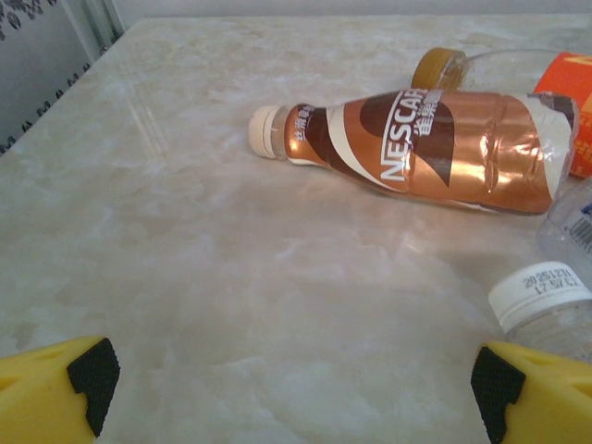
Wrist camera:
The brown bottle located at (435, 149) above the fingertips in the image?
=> Yes.
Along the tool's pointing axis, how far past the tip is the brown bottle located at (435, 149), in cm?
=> About 9.2 cm.
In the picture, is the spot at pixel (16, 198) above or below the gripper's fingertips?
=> In the picture, the spot at pixel (16, 198) is above the gripper's fingertips.
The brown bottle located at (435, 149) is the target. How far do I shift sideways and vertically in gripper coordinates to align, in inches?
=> In the tool frame, pointing the fingers straight at the brown bottle located at (435, 149) calls for a shift of 2.5 in right and 1.2 in up.
